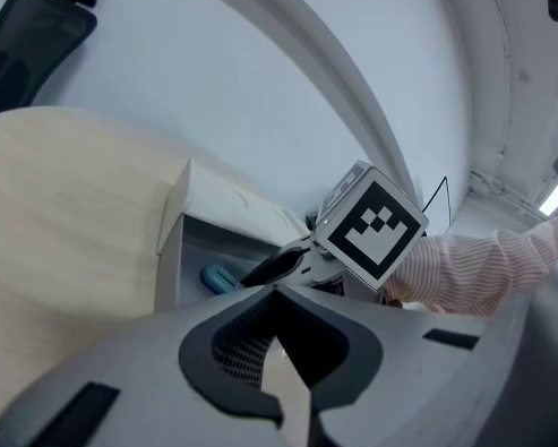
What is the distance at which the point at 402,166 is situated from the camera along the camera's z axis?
107.8cm

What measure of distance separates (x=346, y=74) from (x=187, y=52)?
73.1 centimetres

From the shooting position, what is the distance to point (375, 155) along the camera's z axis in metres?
1.050

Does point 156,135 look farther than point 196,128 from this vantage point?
No

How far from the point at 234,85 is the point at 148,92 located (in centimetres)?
36.1

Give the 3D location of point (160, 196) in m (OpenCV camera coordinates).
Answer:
(-0.228, -0.046, 0.284)

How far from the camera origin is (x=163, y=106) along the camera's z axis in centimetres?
51.1

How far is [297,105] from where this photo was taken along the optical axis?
69.6 cm

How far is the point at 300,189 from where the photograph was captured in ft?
3.254

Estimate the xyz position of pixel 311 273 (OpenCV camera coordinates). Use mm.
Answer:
(28, 43, 144)

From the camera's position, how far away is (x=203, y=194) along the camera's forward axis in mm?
213

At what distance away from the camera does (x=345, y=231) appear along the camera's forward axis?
0.377 ft

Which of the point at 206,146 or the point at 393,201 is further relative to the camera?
the point at 206,146

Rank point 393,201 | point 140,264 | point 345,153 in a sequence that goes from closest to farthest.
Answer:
point 393,201 → point 140,264 → point 345,153

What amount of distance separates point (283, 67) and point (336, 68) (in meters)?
0.283

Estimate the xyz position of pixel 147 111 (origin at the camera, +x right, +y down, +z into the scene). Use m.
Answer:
(-0.541, -0.440, 0.496)

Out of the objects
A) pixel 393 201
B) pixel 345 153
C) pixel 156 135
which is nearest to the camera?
pixel 393 201

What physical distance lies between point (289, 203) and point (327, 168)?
0.318 metres

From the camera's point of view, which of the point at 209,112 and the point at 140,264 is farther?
the point at 209,112

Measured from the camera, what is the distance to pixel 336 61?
565mm

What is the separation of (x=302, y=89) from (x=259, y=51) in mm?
266

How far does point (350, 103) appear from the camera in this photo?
76.9 centimetres

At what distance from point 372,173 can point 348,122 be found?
0.967 m
